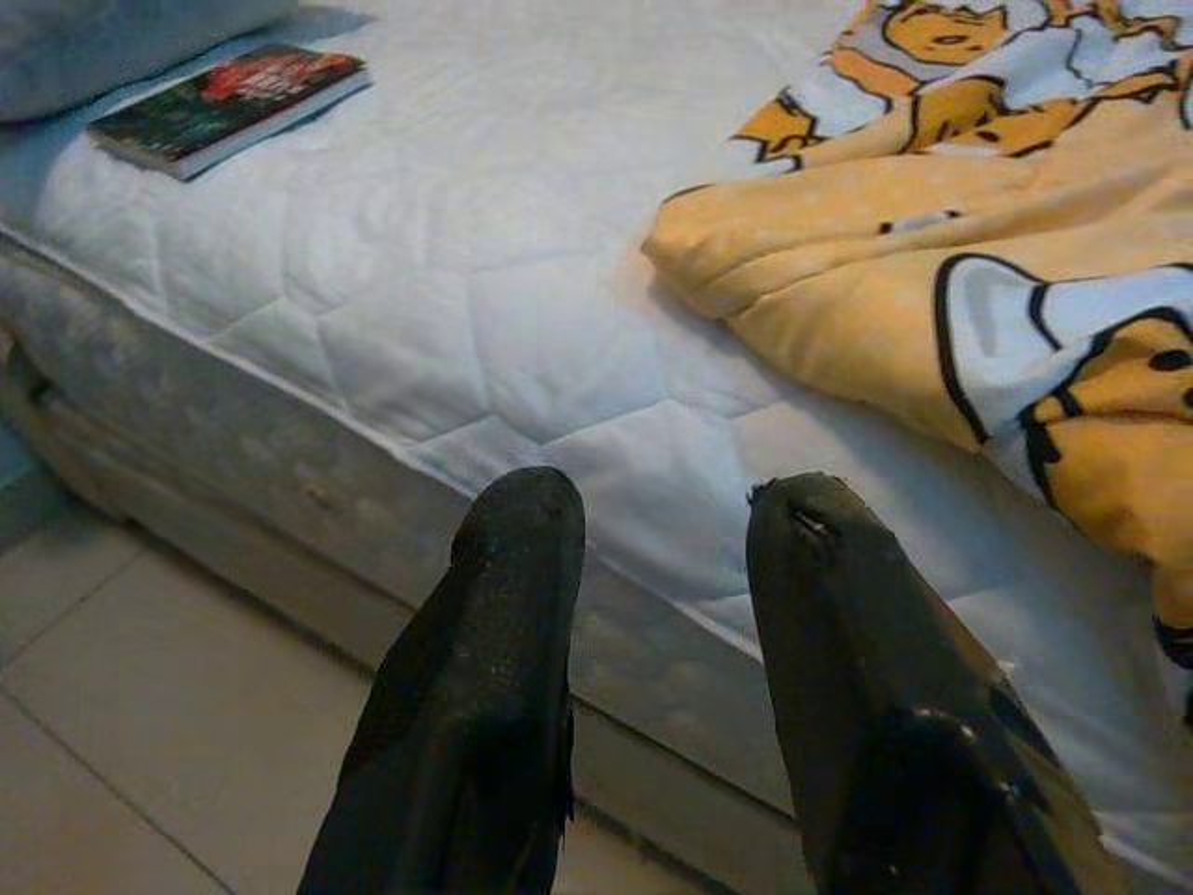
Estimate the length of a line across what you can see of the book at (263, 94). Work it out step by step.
Real size ~ 21.1 cm
Endpoints: (124, 157), (350, 56)
Apparent size = sqrt((350 - 124)**2 + (157 - 56)**2) = 248 px
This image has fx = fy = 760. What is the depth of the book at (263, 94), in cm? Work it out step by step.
Depth = focal length * real size / apparent size = 760 * 21.1 / 248 = 64.7 cm
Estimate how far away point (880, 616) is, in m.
0.068
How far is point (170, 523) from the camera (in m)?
0.903
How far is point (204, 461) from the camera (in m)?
0.691
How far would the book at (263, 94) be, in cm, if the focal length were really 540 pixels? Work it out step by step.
Depth = focal length * real size / apparent size = 540 * 21.1 / 248 = 45.9 cm
